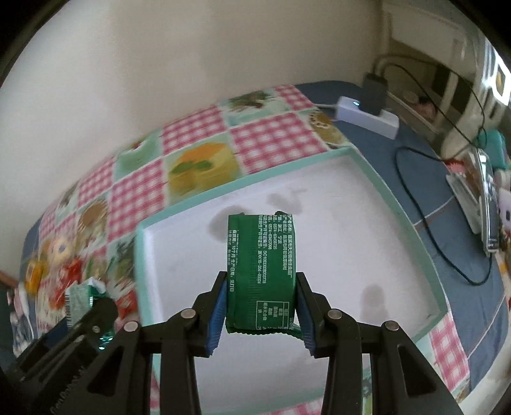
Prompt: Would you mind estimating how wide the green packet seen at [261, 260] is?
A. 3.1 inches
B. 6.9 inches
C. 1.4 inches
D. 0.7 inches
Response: C.

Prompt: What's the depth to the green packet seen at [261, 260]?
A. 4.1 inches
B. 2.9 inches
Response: A.

